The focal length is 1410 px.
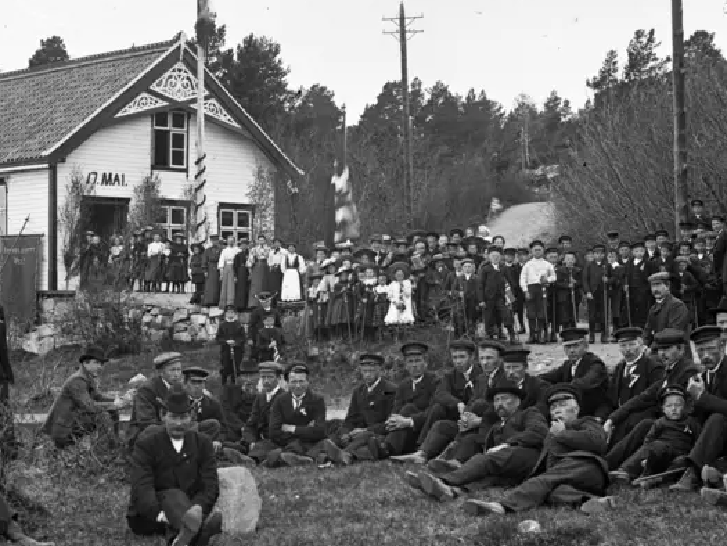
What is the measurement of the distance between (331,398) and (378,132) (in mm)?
56327

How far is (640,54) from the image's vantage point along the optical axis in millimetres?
67469

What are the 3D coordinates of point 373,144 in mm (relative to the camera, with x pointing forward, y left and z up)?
(64640, -445, 5892)

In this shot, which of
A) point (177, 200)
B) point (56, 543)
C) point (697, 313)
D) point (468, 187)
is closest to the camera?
point (56, 543)

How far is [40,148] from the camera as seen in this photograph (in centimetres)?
3416

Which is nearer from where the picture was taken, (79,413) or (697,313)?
(79,413)

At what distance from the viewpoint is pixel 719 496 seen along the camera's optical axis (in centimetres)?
1093

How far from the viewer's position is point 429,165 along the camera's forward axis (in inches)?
2463

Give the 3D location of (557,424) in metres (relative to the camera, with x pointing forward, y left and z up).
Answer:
(12.34, -1.70, -1.33)

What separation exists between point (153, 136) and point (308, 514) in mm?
25291

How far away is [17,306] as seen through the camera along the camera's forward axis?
32.0m

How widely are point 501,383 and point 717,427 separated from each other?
9.16 feet

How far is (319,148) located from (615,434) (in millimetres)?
47155

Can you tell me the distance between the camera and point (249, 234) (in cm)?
3486

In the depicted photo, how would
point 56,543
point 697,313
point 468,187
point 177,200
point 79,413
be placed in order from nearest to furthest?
point 56,543
point 79,413
point 697,313
point 177,200
point 468,187

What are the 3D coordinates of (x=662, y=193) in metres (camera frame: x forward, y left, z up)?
(34.17, -7.26, 1.93)

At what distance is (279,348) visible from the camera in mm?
22084

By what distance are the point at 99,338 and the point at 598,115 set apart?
66.7 feet

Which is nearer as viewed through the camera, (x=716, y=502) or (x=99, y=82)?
(x=716, y=502)

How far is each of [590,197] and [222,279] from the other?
13185mm

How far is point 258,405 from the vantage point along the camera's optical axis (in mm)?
15962

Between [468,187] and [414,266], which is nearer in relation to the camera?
[414,266]

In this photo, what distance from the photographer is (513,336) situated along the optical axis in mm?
22802
